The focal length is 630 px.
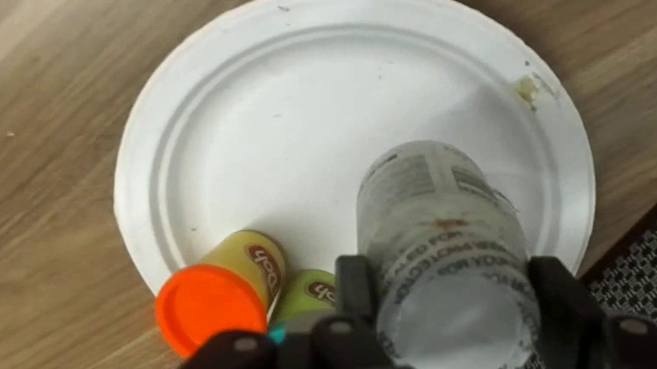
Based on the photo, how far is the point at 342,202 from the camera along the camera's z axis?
307 millimetres

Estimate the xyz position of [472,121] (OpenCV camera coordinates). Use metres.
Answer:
(0.064, -0.028, 0.280)

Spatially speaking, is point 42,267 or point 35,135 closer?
point 35,135

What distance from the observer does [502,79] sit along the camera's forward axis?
25.4cm

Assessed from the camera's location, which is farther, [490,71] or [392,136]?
[392,136]

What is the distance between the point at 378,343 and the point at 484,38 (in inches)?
6.35

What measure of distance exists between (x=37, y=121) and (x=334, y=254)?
0.16m

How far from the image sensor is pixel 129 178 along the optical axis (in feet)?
0.94

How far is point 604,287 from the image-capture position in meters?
0.29

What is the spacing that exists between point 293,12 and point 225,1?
0.04 meters

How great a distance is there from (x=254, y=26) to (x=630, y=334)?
0.18m

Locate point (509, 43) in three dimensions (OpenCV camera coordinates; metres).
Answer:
(0.070, -0.054, 0.245)

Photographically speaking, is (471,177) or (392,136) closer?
(471,177)

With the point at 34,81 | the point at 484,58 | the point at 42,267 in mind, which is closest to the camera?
the point at 484,58

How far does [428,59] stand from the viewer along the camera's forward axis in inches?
10.40

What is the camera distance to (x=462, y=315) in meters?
0.15

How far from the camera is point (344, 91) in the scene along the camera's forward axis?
0.28 meters

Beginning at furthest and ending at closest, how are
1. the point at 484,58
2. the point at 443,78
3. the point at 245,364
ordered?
the point at 443,78, the point at 484,58, the point at 245,364

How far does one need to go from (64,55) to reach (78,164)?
54 mm

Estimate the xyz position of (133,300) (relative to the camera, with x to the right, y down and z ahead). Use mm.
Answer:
(-108, 64, 347)

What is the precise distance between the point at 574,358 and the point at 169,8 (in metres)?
0.21

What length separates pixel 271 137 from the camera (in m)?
0.29

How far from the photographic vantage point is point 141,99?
269 millimetres
